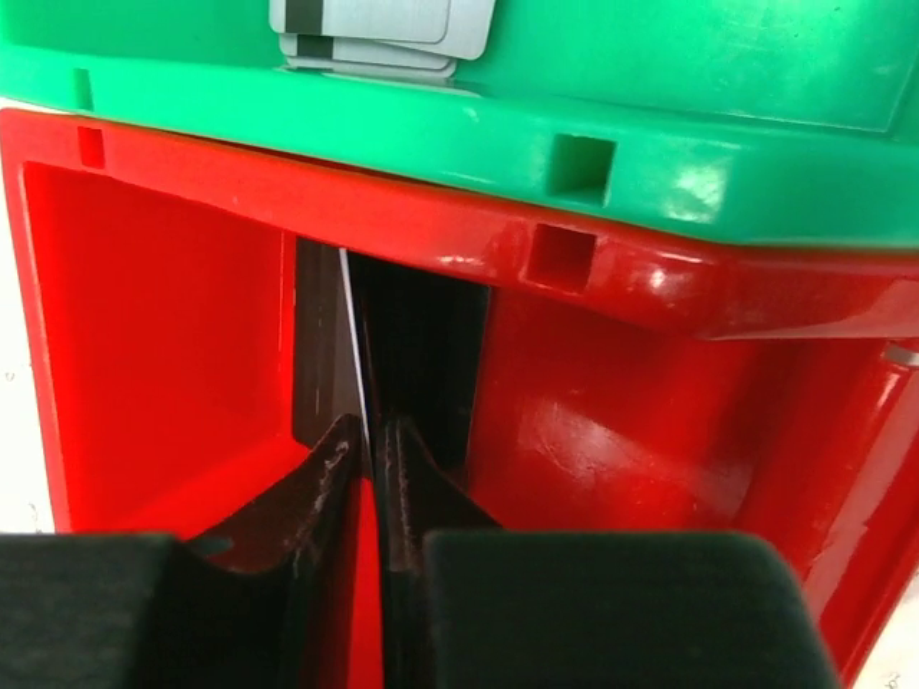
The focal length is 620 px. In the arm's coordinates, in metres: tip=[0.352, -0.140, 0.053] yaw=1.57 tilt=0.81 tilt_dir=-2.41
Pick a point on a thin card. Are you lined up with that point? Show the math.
Thin card: at (299, 46)
Where the gripper would land if it went straight down: (385, 424)
Gap right in the image ~ -0.041 m
Gap up in the image ~ 0.090 m
Image right, in the arm's axes = (cos(yaw), sin(yaw)) = (cos(1.57), sin(1.57)) = (0.001, 1.000)
Image up, in the arm's axes = (-sin(yaw), cos(yaw)) = (-1.000, 0.001)
Move = gap right * image right + gap up * image up = -0.041 * (0.001, 1.000) + 0.090 * (-1.000, 0.001) = (-0.090, -0.041) m
New position = tip + move = (0.352, -0.140) + (-0.090, -0.041) = (0.262, -0.181) m
Length of the move = sqrt((-0.090)**2 + (-0.041)**2) = 0.099 m
Lined up (within 0.02 m)? 0.099 >= 0.02, so no
